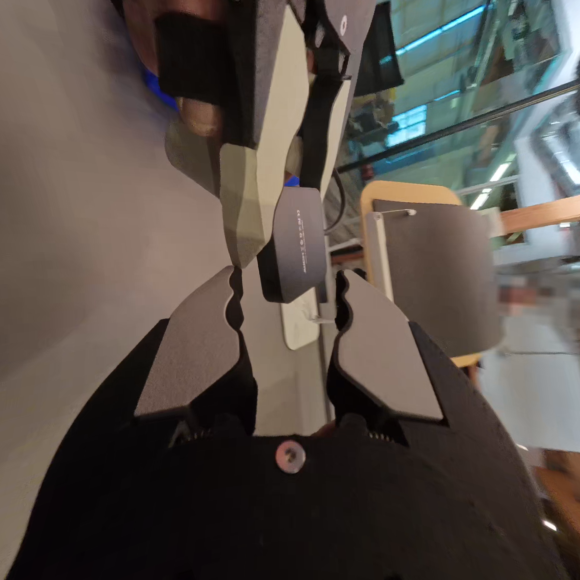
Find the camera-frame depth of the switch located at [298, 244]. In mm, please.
137 millimetres, roughly.
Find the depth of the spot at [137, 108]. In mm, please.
233 millimetres, roughly.
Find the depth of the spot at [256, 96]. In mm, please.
76 millimetres, roughly.
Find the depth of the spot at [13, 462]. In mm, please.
133 millimetres, roughly.
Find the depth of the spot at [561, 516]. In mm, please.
4402 millimetres, roughly.
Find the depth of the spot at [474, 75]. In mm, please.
4305 millimetres, roughly.
